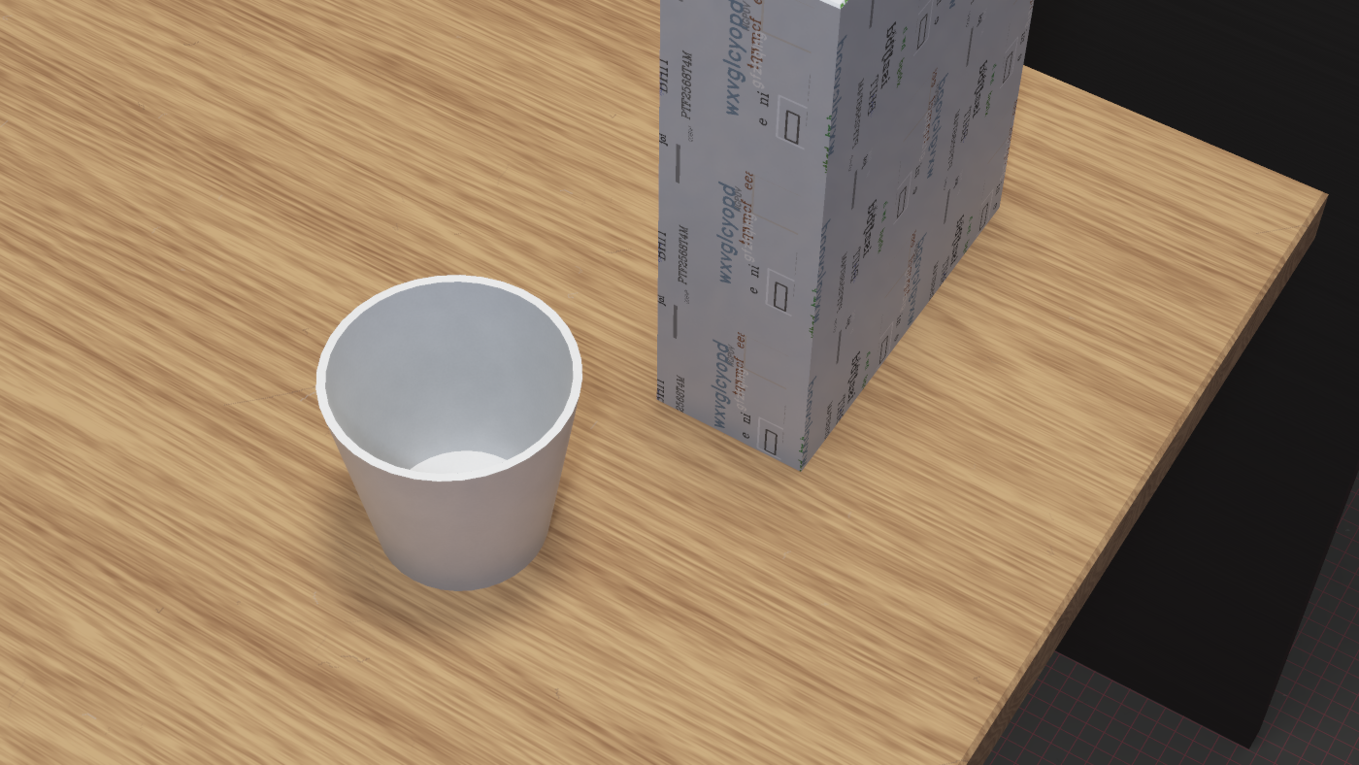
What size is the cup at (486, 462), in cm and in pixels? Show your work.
Actual span ≈ 10.5 cm
Edges: (406, 282), (530, 560)
Span in pixels = √((530 − 406)² + (560 − 282)²) = 304 px
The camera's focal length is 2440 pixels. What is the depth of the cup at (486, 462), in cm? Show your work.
Depth = focal length × actual span / span in pixels = 2440 × 10.5 / 304 = 84.3 cm
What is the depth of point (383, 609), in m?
0.845
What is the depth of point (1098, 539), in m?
0.867
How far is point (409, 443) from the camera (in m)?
0.871
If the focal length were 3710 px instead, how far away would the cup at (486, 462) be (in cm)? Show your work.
Depth = focal length × actual span / span in pixels = 3710 × 10.5 / 304 = 128.1 cm
